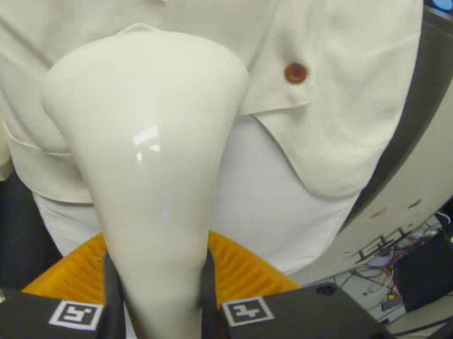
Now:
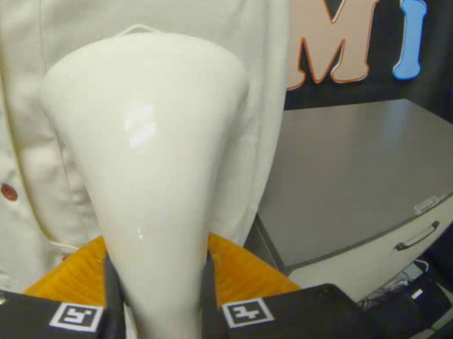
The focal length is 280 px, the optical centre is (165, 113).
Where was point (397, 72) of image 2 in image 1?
[436, 1]
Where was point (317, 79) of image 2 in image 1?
out of view
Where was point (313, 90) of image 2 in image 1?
out of view
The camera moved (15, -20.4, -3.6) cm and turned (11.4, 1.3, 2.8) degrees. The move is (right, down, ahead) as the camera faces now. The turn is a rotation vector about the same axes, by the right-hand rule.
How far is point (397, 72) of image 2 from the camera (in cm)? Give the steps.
Same point in image 1: (436, 1)
Lens distortion: too large to triangulate
Estimated depth ≈ 61.8 cm
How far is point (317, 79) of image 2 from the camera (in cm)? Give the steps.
Same point in image 1: out of view, so can't triangulate
Estimated depth ≈ 60.9 cm
